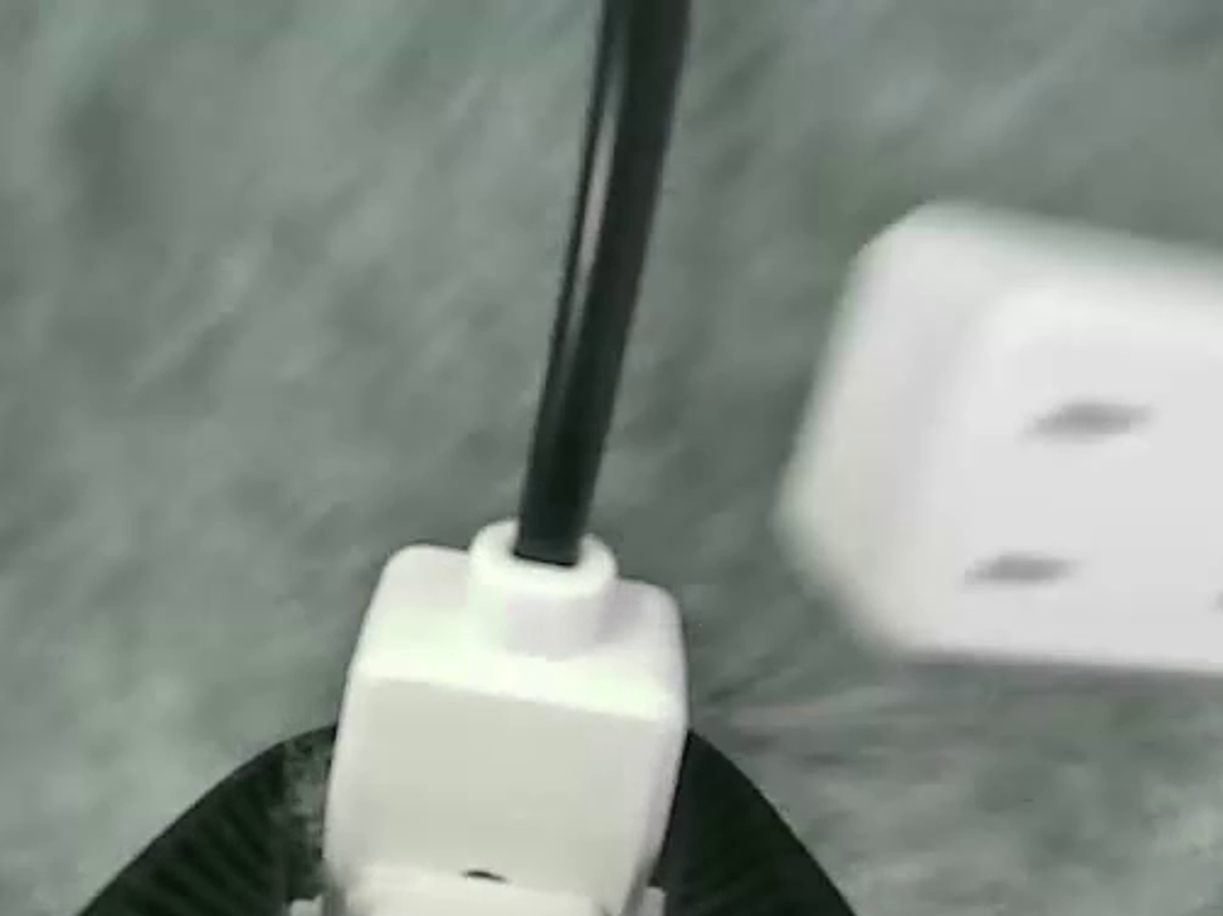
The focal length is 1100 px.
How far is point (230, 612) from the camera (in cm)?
10.9
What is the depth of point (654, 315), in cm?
9.3
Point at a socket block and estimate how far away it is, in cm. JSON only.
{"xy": [1056, 442], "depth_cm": 7.4}
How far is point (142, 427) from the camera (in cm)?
9.9
